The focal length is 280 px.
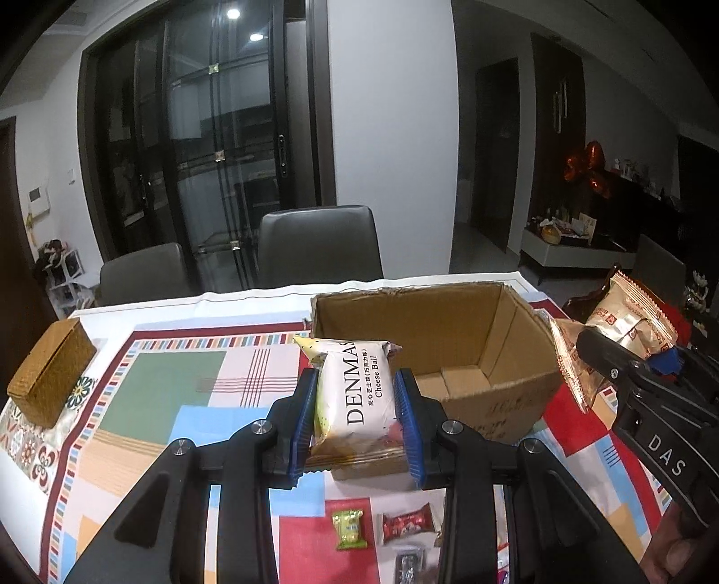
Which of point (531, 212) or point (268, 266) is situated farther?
point (531, 212)

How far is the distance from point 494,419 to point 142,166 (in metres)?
1.864

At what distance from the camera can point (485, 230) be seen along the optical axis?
294.8 centimetres

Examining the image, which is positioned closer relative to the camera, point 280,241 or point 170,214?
point 280,241

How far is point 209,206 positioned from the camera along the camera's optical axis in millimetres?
1274

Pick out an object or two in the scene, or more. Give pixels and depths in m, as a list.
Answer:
- open cardboard box (494, 355): 0.333 m
- patterned tablecloth (157, 395): 0.348 m

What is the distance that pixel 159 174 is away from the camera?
1149mm

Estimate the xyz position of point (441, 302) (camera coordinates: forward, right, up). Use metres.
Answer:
(0.306, 0.098, 0.003)

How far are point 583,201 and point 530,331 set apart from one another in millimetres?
2726

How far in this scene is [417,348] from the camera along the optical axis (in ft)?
1.128

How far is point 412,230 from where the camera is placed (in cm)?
131.8

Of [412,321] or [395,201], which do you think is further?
[395,201]

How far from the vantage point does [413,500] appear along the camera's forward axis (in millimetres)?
232

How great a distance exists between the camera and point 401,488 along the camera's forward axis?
24.5cm

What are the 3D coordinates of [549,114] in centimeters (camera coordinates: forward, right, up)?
(145.9, 161.8, 159.8)

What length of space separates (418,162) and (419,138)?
0.119 meters

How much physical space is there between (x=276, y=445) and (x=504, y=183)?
305.8cm

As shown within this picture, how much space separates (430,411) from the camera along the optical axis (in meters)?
0.081
